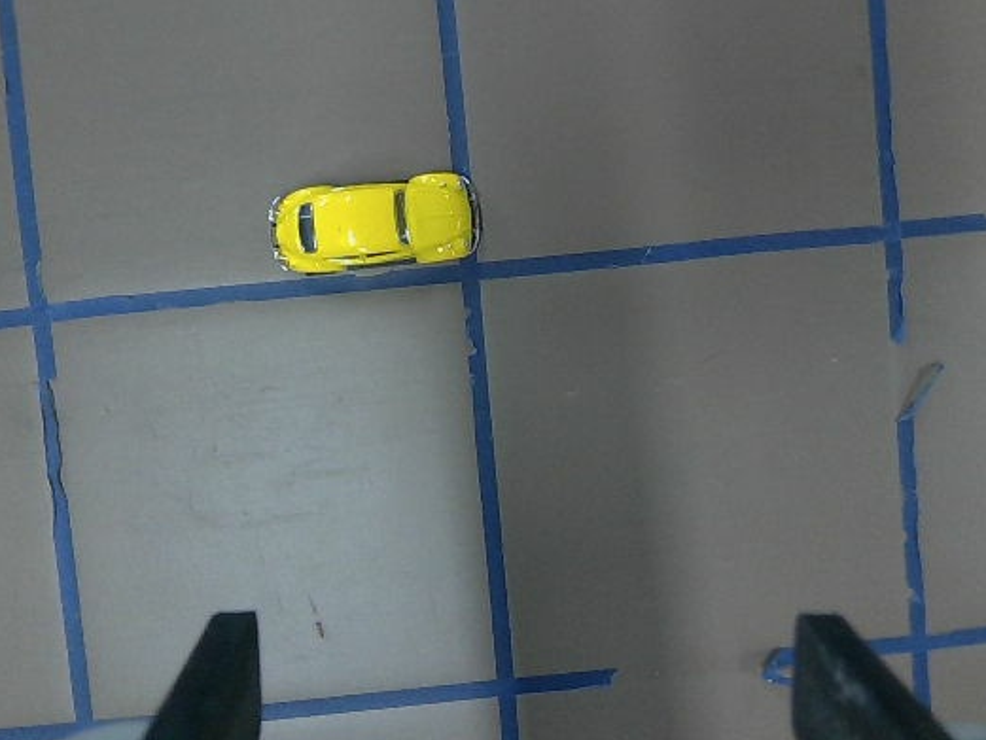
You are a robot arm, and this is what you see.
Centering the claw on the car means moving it 0.032 metres to the left and 0.075 metres up.
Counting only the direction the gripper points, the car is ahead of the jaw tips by 0.312 metres.
